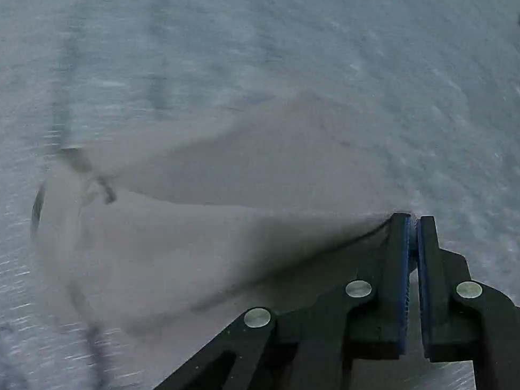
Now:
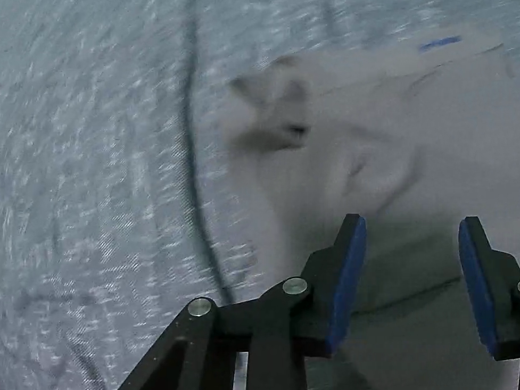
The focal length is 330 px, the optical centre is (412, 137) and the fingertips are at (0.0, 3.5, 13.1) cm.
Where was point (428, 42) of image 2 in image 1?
[240, 105]
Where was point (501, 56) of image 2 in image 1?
[312, 109]
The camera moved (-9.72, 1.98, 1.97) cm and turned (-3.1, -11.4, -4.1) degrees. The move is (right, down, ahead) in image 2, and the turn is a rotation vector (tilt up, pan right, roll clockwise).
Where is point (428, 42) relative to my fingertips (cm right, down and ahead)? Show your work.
Match in image 1: (240, 105)
Lens distortion: too large to triangulate
Depth by eye ≈ 24.7 cm
Right of the camera ≈ 1.2 cm
Down from the camera ≈ -7.3 cm
Offset = (right, down, depth) - fingertips = (1.2, -7.3, 24.7) - (0.0, 3.5, 13.1) = (1.2, -10.8, 11.6) cm
Between the fingers? no
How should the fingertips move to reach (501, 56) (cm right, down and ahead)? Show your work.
Match in image 1: (312, 109)
Lens distortion: small
Corrected for the turn = (312, 109) rotated by (3.1, 11.4, 4.1) degrees = (383, 88)
Disparity in x = 383 - 501 = -118 px
Pixels from centre = 383 - 412 = -29 px
Depth = (focal length * move right - pixels from centre * move ahead) / disparity = (330 * (-9.72) - (-29) * 1.97) / (-118) = (-3207.6 - (-57.13)) / (-118) = -3150.47 / (-118) = 26.7 cm
Right of the camera ≈ 7.5 cm
Down from the camera ≈ -6.8 cm
Offset = (right, down, depth) - fingertips = (7.5, -6.8, 26.7) - (0.0, 3.5, 13.1) = (7.5, -10.3, 13.6) cm
Between the fingers? no
